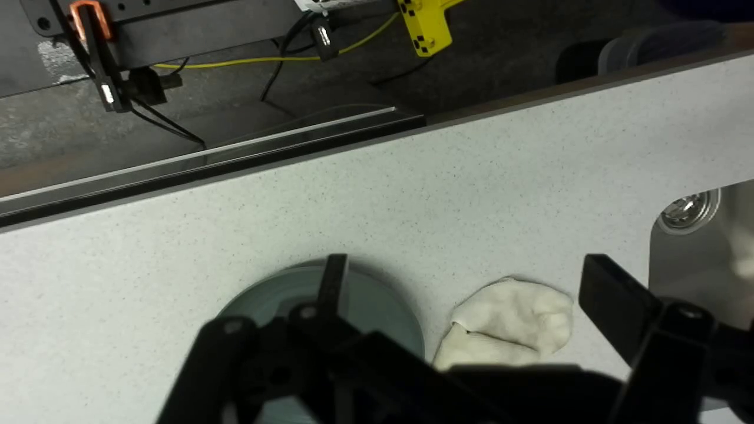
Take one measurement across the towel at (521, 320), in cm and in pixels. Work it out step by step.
Physical size: about 15.9 cm
Opposite edges: (450, 325), (571, 317)
Size in pixels = sqrt((571 - 450)^2 + (325 - 317)^2) = 121 px
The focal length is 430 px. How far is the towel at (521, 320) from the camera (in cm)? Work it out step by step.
Depth = focal length * physical size / size in pixels = 430 * 15.9 / 121 = 56.5 cm
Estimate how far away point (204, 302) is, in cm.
48.1
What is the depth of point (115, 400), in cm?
51.2
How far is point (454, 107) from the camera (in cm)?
126.2
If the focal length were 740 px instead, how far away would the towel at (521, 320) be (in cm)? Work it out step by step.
Depth = focal length * physical size / size in pixels = 740 * 15.9 / 121 = 97.2 cm
